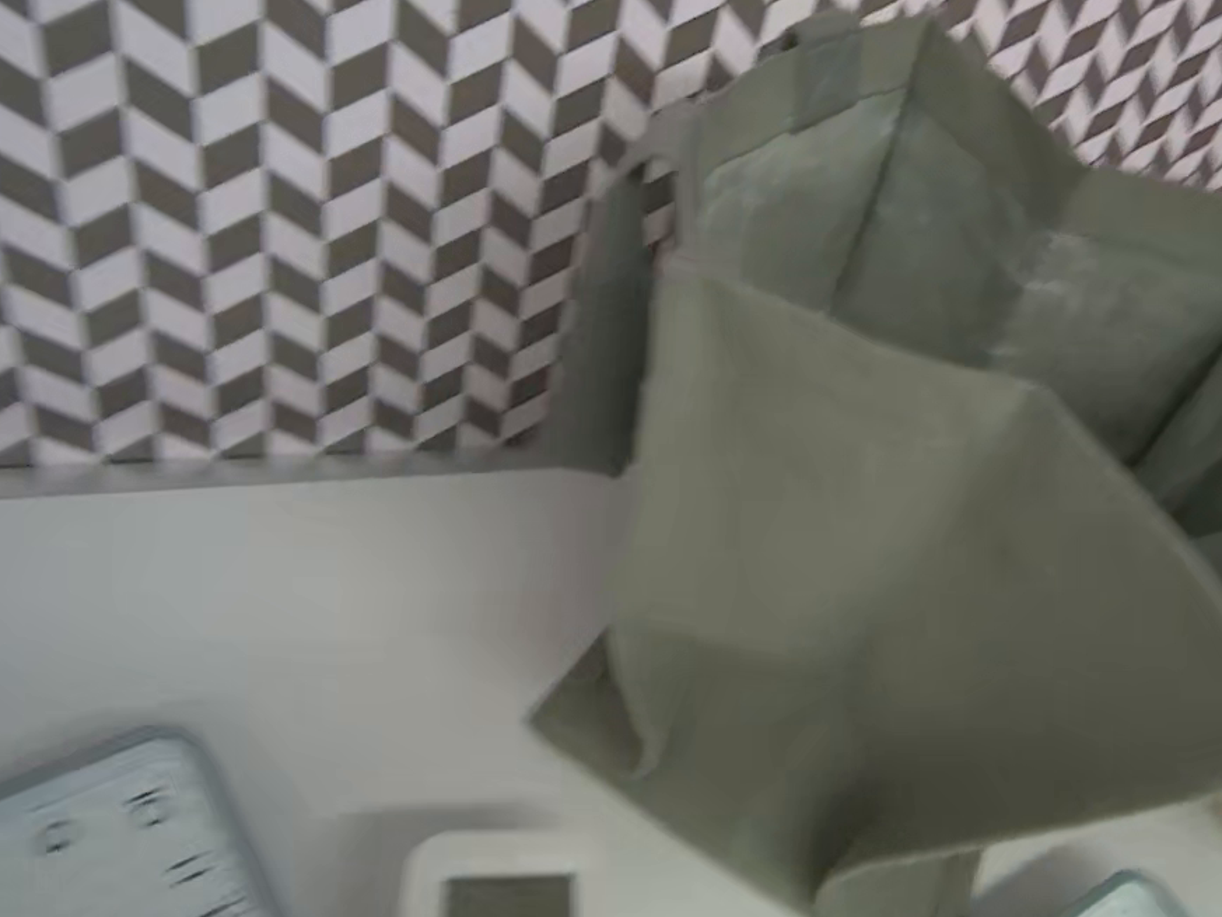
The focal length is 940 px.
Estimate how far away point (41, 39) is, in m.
0.383
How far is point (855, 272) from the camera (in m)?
0.438
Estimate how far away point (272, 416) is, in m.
0.529
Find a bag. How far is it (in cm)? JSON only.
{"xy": [981, 391], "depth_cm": 26.1}
